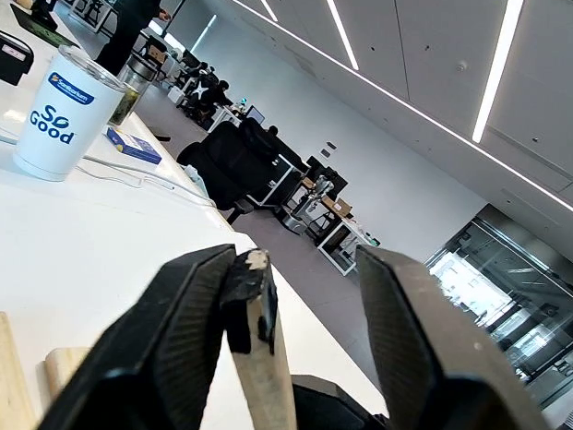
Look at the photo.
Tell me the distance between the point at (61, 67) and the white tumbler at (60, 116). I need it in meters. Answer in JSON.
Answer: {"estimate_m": 0.06}
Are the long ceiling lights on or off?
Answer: On
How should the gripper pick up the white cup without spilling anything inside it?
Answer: Grip its sides gently, keep it upright
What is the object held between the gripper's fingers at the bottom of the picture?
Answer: A wooden stick with black tape
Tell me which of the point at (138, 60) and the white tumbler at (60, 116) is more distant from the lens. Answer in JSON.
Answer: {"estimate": "point at (138, 60)"}
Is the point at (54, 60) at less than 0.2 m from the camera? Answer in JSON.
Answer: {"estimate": false}
